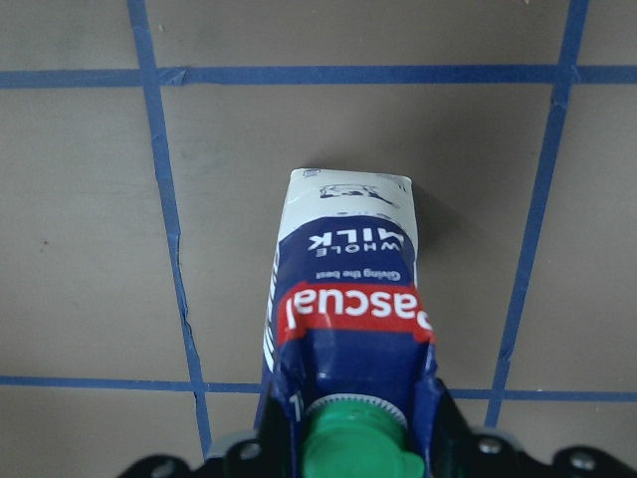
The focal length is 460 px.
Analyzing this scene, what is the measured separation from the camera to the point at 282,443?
0.122m

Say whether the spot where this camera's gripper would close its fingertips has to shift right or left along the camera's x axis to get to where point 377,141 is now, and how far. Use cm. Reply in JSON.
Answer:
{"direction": "right", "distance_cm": 2.3}

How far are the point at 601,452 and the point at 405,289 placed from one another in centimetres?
6.3

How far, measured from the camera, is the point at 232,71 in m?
0.266

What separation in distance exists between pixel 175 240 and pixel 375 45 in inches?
7.08

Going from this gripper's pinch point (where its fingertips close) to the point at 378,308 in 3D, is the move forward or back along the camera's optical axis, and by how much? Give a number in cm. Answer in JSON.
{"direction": "back", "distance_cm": 2.4}

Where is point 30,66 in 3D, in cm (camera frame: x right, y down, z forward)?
(-17.1, -10.2, 27.2)

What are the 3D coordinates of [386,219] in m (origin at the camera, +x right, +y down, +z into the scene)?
(0.026, -0.008, 0.185)

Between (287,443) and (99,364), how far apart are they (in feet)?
0.987

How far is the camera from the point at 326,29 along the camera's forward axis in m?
0.254

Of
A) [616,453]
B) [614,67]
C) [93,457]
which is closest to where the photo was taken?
[614,67]

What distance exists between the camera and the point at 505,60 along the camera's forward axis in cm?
25.6

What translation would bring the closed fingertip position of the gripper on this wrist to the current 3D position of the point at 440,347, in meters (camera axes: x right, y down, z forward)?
(0.077, 0.022, 0.183)

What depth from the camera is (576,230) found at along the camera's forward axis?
0.297 m

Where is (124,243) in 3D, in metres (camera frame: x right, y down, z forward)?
(-0.135, 0.003, 0.320)

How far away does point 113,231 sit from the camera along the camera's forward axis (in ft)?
1.040

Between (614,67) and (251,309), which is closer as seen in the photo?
(614,67)

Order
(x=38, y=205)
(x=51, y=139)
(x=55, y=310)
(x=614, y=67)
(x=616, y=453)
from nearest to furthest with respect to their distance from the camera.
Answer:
(x=614, y=67), (x=51, y=139), (x=38, y=205), (x=55, y=310), (x=616, y=453)

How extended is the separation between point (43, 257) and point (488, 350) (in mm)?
329

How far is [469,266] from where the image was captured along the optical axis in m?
0.313

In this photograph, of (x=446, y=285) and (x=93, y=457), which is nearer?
(x=446, y=285)

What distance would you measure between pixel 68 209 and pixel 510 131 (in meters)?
0.288

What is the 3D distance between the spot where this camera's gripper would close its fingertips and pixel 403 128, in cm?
17.3

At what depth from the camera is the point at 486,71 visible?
10.17 inches

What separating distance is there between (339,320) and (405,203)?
0.122 meters

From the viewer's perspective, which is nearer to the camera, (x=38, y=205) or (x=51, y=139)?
(x=51, y=139)

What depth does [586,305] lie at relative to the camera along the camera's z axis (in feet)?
1.052
